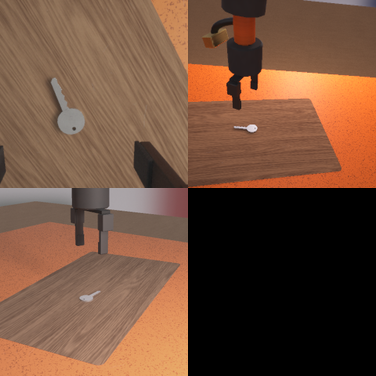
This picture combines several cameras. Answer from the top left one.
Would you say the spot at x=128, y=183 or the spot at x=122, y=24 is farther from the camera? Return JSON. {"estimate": "spot at x=128, y=183"}
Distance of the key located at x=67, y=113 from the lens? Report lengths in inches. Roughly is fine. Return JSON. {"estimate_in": 9}
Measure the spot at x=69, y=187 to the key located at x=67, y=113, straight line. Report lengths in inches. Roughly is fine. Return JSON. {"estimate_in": 3}
